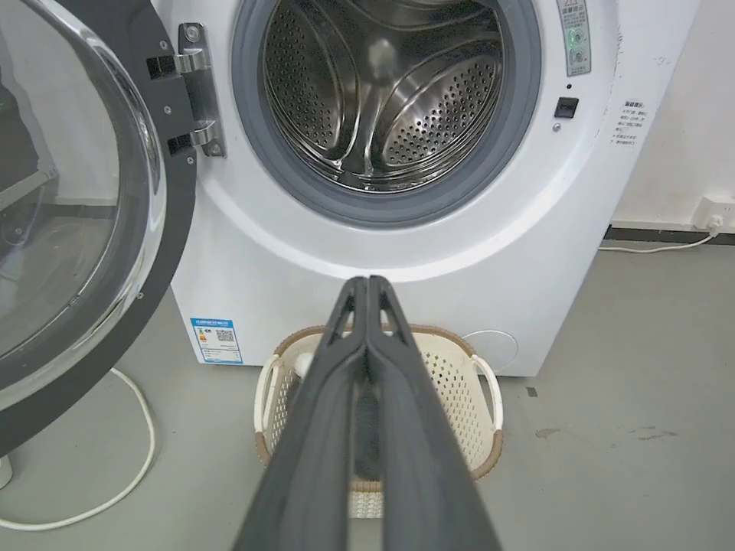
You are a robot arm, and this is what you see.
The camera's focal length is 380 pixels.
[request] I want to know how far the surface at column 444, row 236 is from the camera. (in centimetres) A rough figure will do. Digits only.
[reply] 51
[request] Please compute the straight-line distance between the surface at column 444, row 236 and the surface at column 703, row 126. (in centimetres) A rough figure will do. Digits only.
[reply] 90
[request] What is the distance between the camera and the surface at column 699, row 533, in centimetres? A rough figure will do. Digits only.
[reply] 49
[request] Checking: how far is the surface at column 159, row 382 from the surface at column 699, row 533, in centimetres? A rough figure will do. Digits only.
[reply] 87
